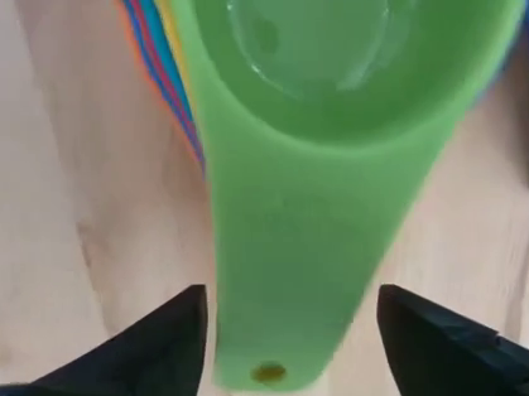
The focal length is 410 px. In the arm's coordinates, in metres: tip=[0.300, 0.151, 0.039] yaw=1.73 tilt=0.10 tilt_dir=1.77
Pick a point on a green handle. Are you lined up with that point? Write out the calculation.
Green handle: at (282, 270)
Going straight down, the gripper lands at: (300, 298)
Offset right in the picture ≈ -0.007 m
Offset up in the picture ≈ 0.012 m
Picture right, in the arm's axes = (cos(yaw), sin(yaw)) = (cos(1.73), sin(1.73)) = (-0.159, 0.987)
Picture up, in the arm's axes = (-sin(yaw), cos(yaw)) = (-0.987, -0.159)
Move = offset right · picture right + offset up · picture up = -0.007 · (-0.159, 0.987) + 0.012 · (-0.987, -0.159) = (-0.011, -0.009) m
New position = tip + move = (0.300, 0.151) + (-0.011, -0.009) = (0.289, 0.142) m
Distance to move = √((-0.011)² + (-0.009)²) = 0.014 m
Lined up (within 0.02 m)? 0.014 < 0.02, so yes
